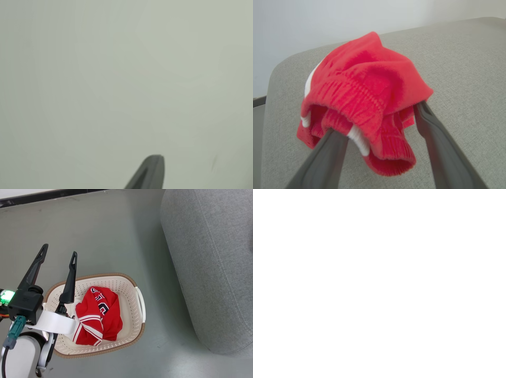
Give me the depth of the scuffed white wall at pixel (85, 37).
(a) 15.4 in
(b) 23.2 in
Answer:
b
How far from the camera would you say point (243, 44) is?
(a) 5.7 in
(b) 9.3 in
(c) 24.7 in
(d) 15.2 in
Answer:
c
Quick one: depth of point (74, 98)?
(a) 24.4 in
(b) 11.8 in
Answer:
a
I'd like to know which is nearer the camera: point (240, 185) or point (233, 6).
(a) point (233, 6)
(b) point (240, 185)
Answer:
a
